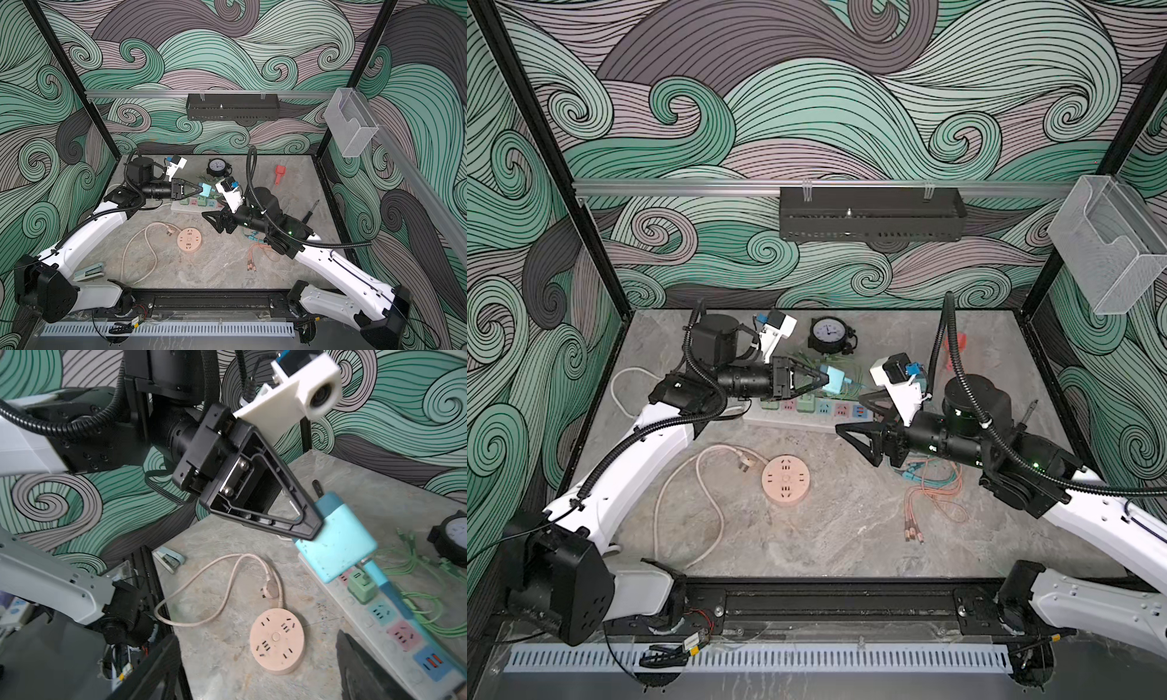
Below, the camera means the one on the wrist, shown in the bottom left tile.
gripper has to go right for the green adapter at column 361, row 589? Yes.
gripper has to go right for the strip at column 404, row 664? Yes.
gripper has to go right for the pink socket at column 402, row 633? Yes.
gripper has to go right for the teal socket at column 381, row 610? Yes.
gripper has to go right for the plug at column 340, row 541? Yes.
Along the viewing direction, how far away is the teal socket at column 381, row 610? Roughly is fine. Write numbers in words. Thirty-six centimetres.
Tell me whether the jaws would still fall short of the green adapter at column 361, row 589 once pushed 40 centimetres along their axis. No.
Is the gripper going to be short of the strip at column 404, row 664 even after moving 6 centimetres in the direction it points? Yes.
